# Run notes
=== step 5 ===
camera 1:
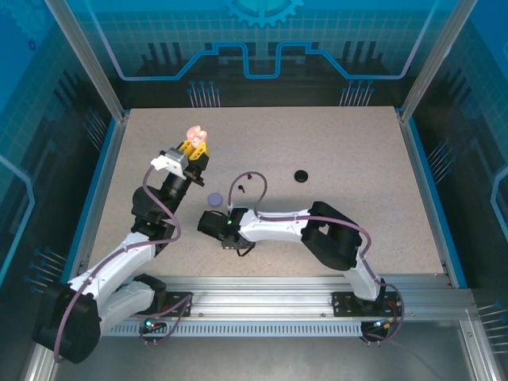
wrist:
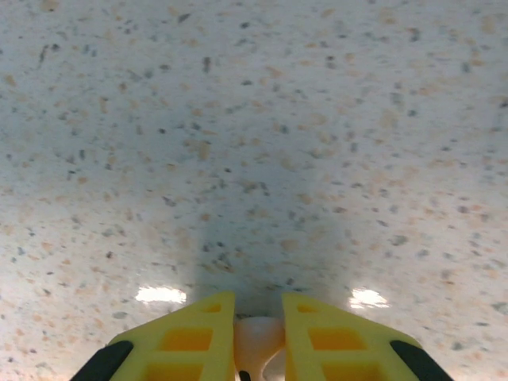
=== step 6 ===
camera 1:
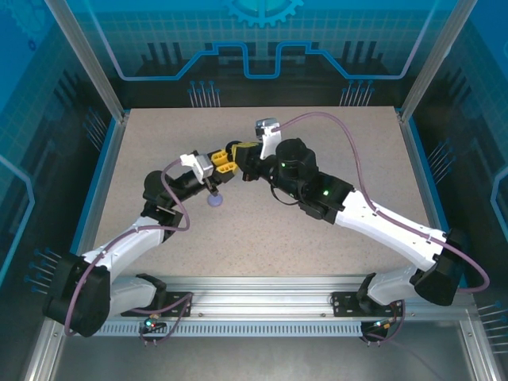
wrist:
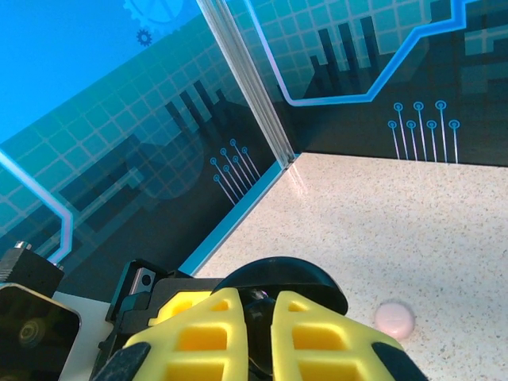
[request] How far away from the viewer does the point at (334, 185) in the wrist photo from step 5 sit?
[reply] About 91 mm.
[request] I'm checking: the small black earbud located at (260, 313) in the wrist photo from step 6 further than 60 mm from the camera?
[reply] yep
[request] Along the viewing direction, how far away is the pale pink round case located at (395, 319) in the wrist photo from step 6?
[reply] Maybe 408 mm.
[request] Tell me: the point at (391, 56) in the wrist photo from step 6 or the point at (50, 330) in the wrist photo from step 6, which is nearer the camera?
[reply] The point at (50, 330) in the wrist photo from step 6, by the look of it.
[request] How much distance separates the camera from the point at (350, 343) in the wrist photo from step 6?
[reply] The depth is 63 mm.
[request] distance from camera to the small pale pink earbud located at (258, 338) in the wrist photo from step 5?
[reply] Close to 82 mm.
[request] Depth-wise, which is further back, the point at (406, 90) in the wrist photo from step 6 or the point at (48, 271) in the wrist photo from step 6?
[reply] It would be the point at (406, 90) in the wrist photo from step 6.
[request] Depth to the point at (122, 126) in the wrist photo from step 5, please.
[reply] It's 91 mm away.
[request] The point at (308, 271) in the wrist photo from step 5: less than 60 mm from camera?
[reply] nope
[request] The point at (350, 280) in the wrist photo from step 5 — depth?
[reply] I'd estimate 94 mm.
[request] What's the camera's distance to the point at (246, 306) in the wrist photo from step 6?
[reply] Looks like 79 mm.
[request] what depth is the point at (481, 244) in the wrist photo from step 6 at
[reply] 450 mm.
